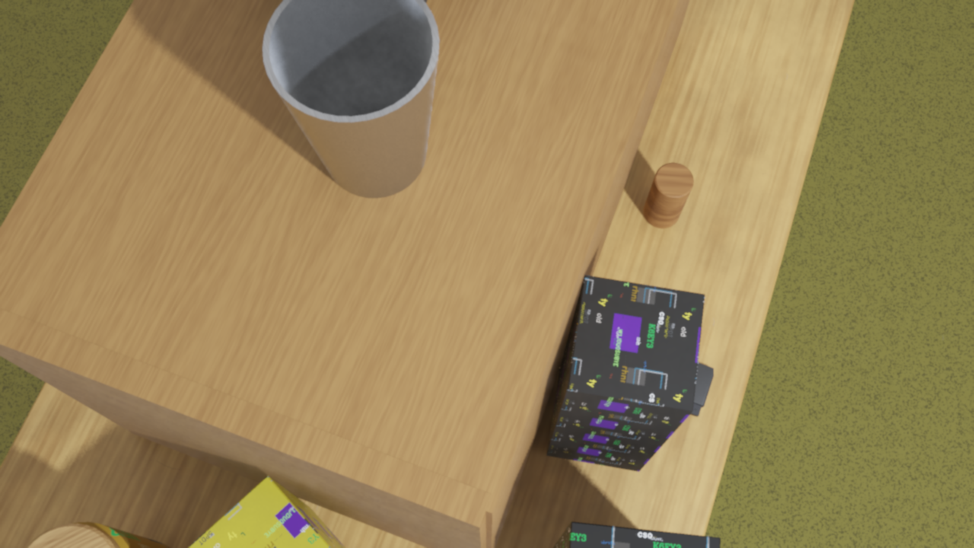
### If I'm looking through this camera, how far away is the point at (428, 388)?
(1) 28.4 cm
(2) 50.2 cm
2

### If I'm looking through this camera, how far away is the cylinder at pixel (668, 195)?
(1) 79.3 cm
(2) 168.1 cm
1

### If I'm looking through this camera, how far away is the cup at pixel (358, 80)?
(1) 106.9 cm
(2) 52.9 cm
(3) 26.2 cm
2

### If I'm looking through this camera, how far away is the box at pixel (625, 372)?
(1) 250.1 cm
(2) 120.7 cm
(3) 28.1 cm
(4) 58.3 cm
4

